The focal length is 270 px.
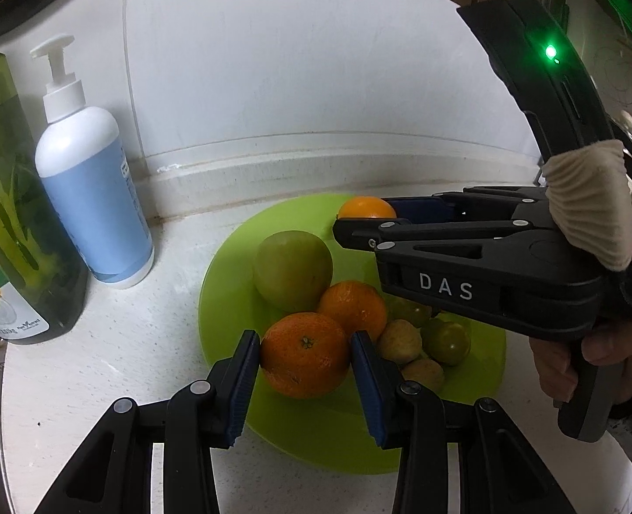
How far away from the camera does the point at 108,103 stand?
142 mm

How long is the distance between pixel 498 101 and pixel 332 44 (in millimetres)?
282

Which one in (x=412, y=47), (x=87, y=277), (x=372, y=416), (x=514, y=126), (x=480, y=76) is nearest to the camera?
(x=372, y=416)

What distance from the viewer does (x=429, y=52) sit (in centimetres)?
20.9

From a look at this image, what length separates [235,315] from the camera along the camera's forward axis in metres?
0.156

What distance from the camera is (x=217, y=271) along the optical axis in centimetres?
17.2

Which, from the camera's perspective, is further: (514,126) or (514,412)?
(514,126)

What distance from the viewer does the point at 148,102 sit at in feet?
0.530

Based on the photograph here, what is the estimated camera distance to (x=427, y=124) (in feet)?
0.934

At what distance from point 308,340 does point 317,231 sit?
0.419ft

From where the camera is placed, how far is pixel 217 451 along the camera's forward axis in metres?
0.112

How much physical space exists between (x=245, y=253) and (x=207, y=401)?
0.131 meters

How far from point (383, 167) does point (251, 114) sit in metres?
0.159

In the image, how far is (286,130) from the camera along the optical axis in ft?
0.772

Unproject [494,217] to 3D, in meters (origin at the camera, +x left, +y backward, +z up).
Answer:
(-0.100, -0.127, 0.023)

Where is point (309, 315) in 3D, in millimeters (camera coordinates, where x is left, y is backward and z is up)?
(3, -120, -27)

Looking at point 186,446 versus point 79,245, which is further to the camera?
point 79,245

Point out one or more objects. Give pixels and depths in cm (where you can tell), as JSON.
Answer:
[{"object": "green dish-soap bottle", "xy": [6, 216]}, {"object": "lime-green plate", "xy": [229, 273], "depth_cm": 17.5}, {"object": "green round fruit", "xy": [446, 341], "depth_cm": 14.7}, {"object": "big green apple", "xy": [293, 271], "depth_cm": 14.7}, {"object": "white speckled counter", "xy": [102, 365], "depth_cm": 12.9}]
